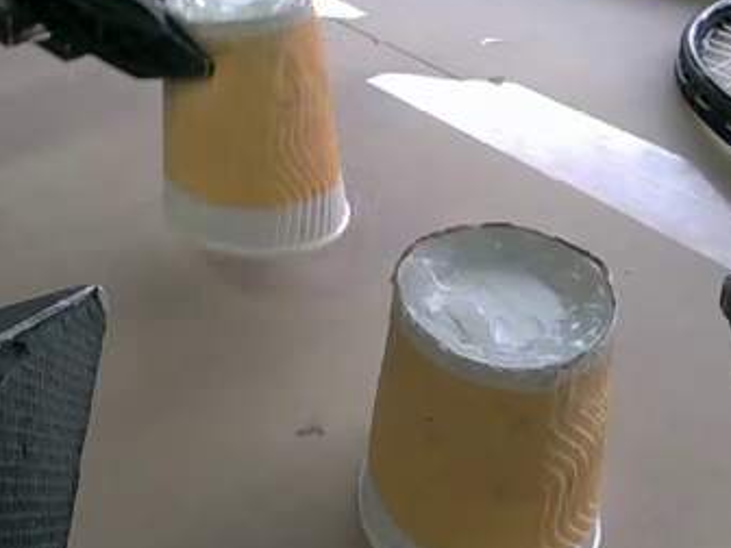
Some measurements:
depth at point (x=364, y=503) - 25.7 centimeters
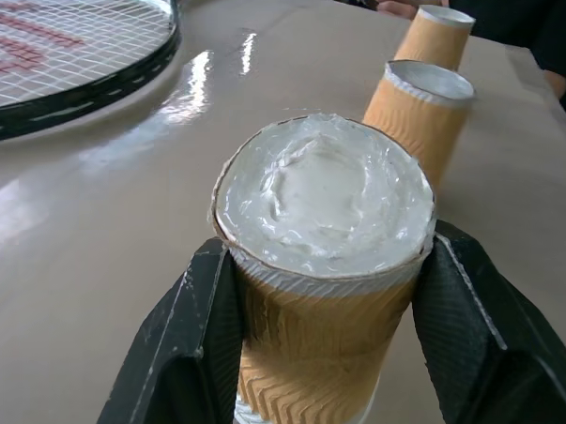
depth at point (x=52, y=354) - 14.6 centimeters
